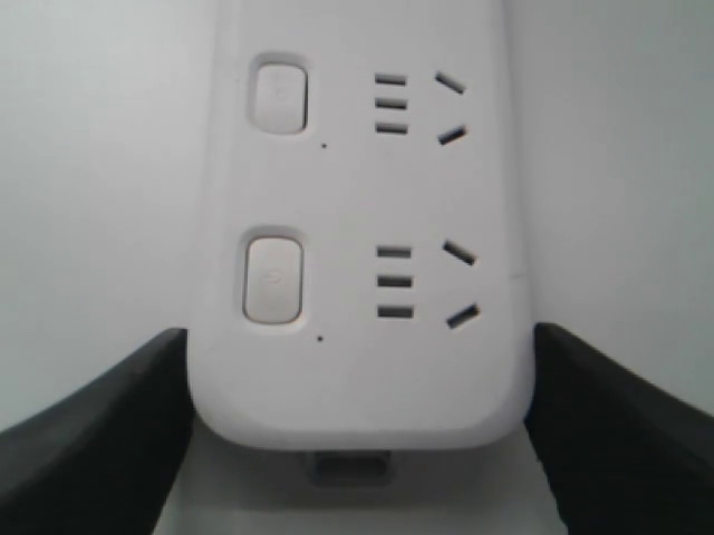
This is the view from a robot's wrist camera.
What's the camera depth reading for pixel (55,88)? Report lengths in centimetres. Answer in a sentence.
The range from the camera to pixel (55,88) is 14.5 cm.

Tell which is farther away: the switches located at (275,279) or pixel (705,254). Answer in a sentence.
For the switches located at (275,279) versus pixel (705,254), the deeper object is pixel (705,254).

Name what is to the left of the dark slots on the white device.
Two rounded buttons

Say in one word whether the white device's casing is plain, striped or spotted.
Plain

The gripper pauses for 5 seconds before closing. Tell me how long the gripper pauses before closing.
5 seconds

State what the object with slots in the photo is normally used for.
It is used to plug in electrical devices and supply them with power.

Is the distance from the camera to pixel (531,97) greater than the distance to pixel (83,215)?
yes

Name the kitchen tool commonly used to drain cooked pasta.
A colander

is pixel (627,27) closer than 44 cm to the camera
yes

